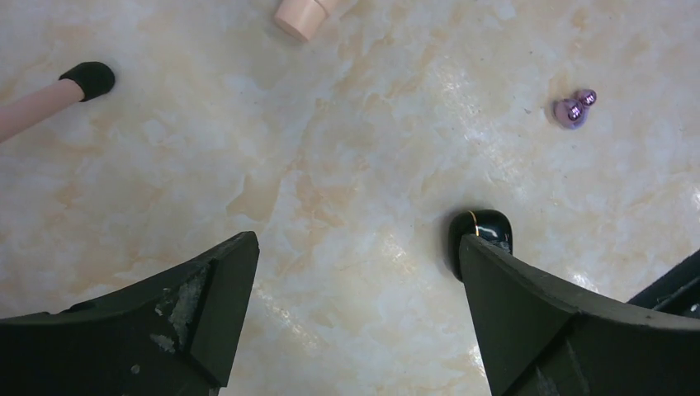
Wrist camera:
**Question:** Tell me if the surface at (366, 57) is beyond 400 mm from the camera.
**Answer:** no

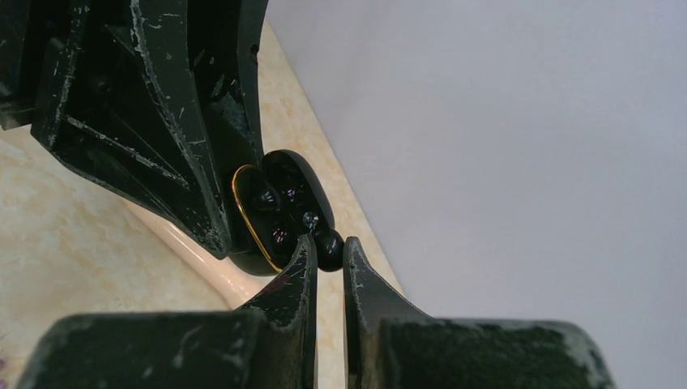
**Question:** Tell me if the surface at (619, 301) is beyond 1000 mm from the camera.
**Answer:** no

